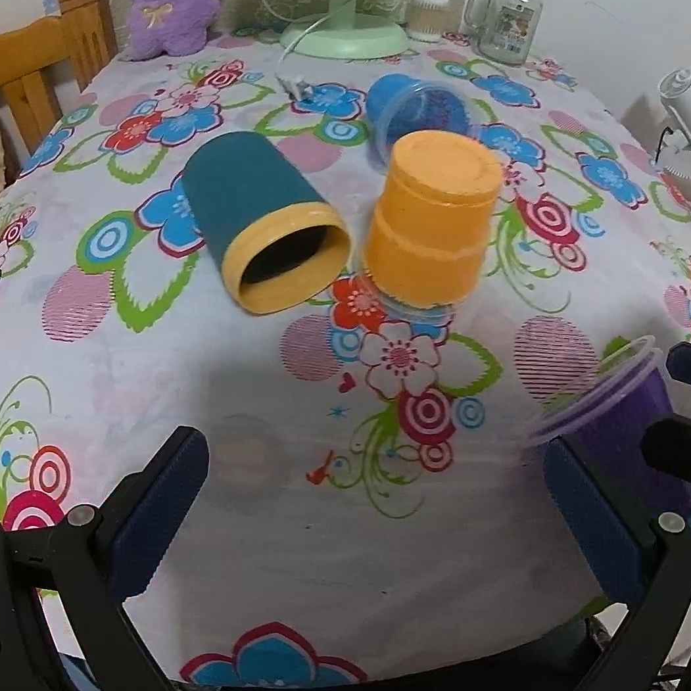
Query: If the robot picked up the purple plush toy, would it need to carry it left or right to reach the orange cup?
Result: right
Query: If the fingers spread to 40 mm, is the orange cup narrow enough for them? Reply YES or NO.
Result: NO
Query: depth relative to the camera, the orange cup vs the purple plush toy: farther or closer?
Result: closer
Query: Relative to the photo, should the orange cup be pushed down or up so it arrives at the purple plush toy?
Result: up
